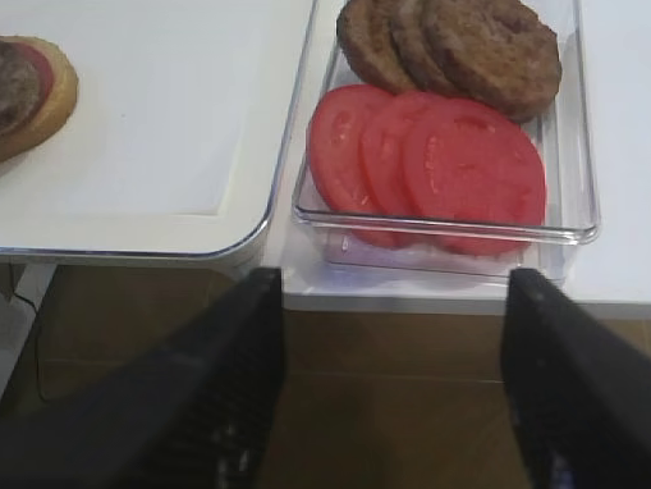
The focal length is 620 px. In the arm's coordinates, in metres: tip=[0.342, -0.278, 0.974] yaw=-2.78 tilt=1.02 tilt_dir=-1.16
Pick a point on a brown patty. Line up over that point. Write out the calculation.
Brown patty: at (490, 44)
Spot straight below the gripper: (425, 486)
Error right in the image ≈ 0.043 m
Error up in the image ≈ 0.210 m
Image right, in the arm's axes = (cos(yaw), sin(yaw)) = (cos(-2.78), sin(-2.78)) = (-0.935, -0.354)
Image up, in the arm's axes = (-sin(yaw), cos(yaw)) = (0.354, -0.935)
Move = error right × image right + error up × image up = 0.043 × (-0.935, -0.354) + 0.210 × (0.354, -0.935) = (0.034, -0.212) m
New position = tip + move = (0.342, -0.278) + (0.034, -0.212) = (0.376, -0.490) m
Length of the move = √(0.034² + (-0.212)²) = 0.215 m
Lined up before the move (within 0.02 m)? 0.215 ≥ 0.02, so no
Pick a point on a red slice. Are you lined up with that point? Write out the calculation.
Red slice: at (473, 169)
Spot straight below the gripper: (425, 486)
Error right in the image ≈ 0.030 m
Error up in the image ≈ 0.137 m
Image right, in the arm's axes = (cos(yaw), sin(yaw)) = (cos(-2.78), sin(-2.78)) = (-0.935, -0.354)
Image up, in the arm's axes = (-sin(yaw), cos(yaw)) = (0.354, -0.935)
Move = error right × image right + error up × image up = 0.030 × (-0.935, -0.354) + 0.137 × (0.354, -0.935) = (0.020, -0.139) m
New position = tip + move = (0.342, -0.278) + (0.020, -0.139) = (0.362, -0.417) m
Length of the move = √(0.020² + (-0.139)²) = 0.140 m
Lined up (within 0.02 m)? 0.140 ≥ 0.02, so no
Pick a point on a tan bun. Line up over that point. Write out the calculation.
Tan bun: at (53, 114)
Spot straight below the gripper: (425, 486)
Error right in the image ≈ -0.208 m
Error up in the image ≈ 0.196 m
Image right, in the arm's axes = (cos(yaw), sin(yaw)) = (cos(-2.78), sin(-2.78)) = (-0.935, -0.354)
Image up, in the arm's axes = (-sin(yaw), cos(yaw)) = (0.354, -0.935)
Move = error right × image right + error up × image up = -0.208 × (-0.935, -0.354) + 0.196 × (0.354, -0.935) = (0.264, -0.110) m
New position = tip + move = (0.342, -0.278) + (0.264, -0.110) = (0.606, -0.388) m
Length of the move = √(0.264² + (-0.110)²) = 0.286 m
Lined up before the move (within 0.02 m)? 0.286 ≥ 0.02, so no
